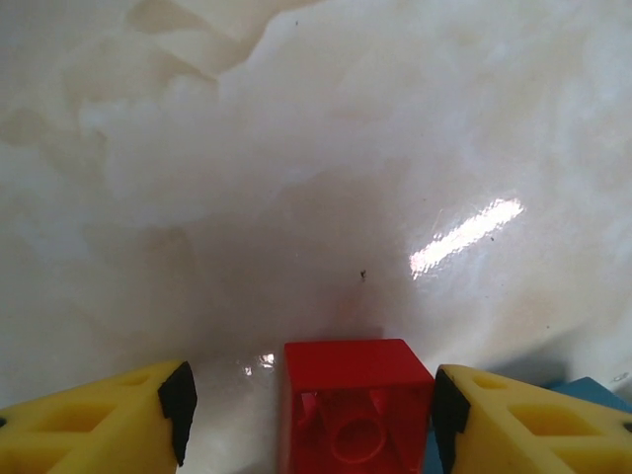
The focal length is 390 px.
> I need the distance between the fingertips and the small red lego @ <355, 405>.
12 millimetres.
